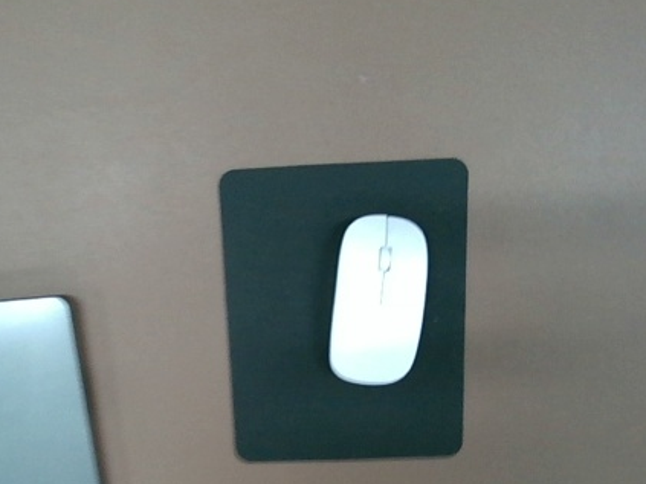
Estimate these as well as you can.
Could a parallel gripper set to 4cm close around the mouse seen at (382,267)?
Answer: Nope.
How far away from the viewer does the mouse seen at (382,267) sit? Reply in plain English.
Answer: The mouse seen at (382,267) sits about 37.7cm away.
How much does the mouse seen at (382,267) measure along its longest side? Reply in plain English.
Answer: Estimated 11.3cm.
